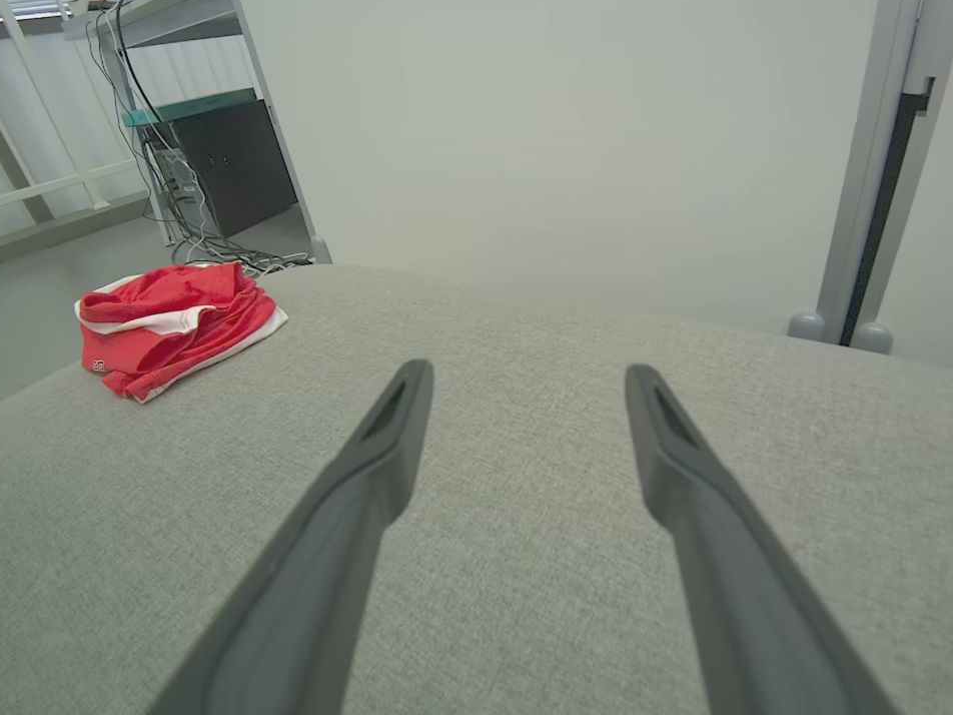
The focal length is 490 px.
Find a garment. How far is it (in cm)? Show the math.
Position in the image: (169, 320)
Edges: (83, 365), (247, 278)
Size in pixels = sqrt((247 - 83)^2 + (365 - 278)^2) = 186 px
Actual size ≈ 15.1 cm
Distance from the camera = focal length * actual size / size in pixels = 490 * 15.1 / 186 = 39.8 cm
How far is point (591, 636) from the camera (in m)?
0.17
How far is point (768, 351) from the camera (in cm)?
33.4
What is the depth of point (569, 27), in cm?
57.5
